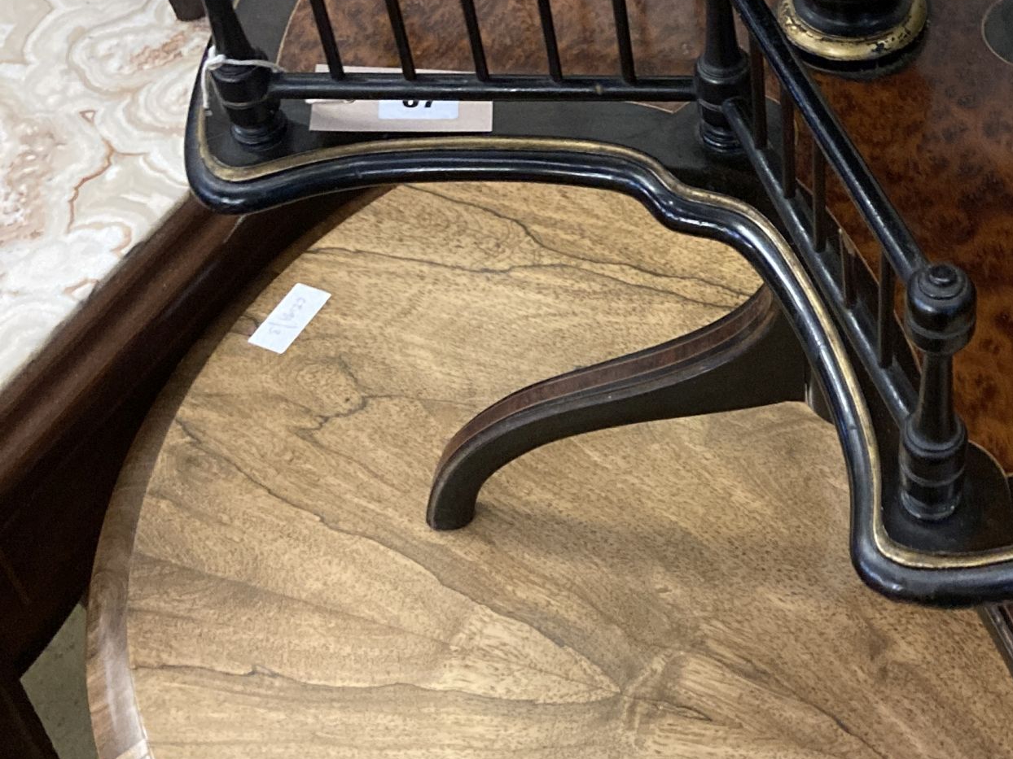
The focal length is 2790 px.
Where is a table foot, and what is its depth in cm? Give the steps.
Location: (627, 397)
Edges: (433, 480), (792, 335)
Apparent span = sqrt((792 - 433)^2 + (480 - 335)^2) = 387 px
Physical span: about 19.9 cm
Depth = focal length * physical span / apparent span = 2790 * 19.9 / 387 = 143.5 cm
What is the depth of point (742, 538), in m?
1.553
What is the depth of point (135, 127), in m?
1.703
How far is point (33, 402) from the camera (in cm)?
153.4
